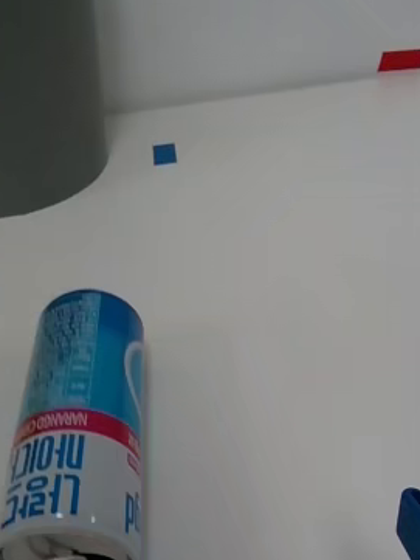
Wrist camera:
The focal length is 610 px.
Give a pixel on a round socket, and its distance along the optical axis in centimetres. Not in frame.
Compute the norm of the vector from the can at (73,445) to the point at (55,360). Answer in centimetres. Roughly 4.8 centimetres.
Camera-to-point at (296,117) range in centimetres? Roughly 56.5 centimetres.
